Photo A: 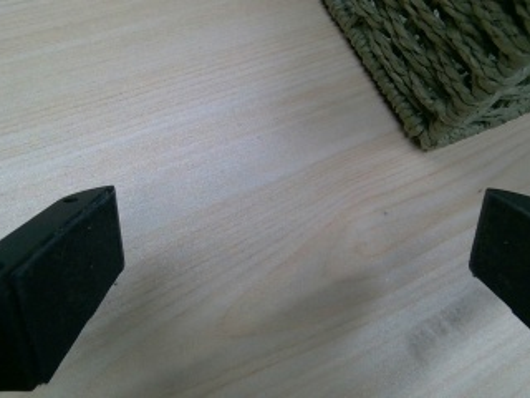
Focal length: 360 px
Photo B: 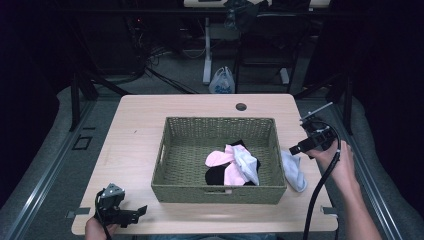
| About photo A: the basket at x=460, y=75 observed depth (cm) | 11.1 |
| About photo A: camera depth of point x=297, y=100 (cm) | 14.5 |
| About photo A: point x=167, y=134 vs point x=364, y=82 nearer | point x=167, y=134 |
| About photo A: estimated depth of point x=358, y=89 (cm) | 15.2 |
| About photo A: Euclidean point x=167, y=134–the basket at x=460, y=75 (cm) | 10.0 |
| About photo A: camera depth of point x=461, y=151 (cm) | 14.9 |
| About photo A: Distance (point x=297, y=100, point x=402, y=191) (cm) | 5.5 |
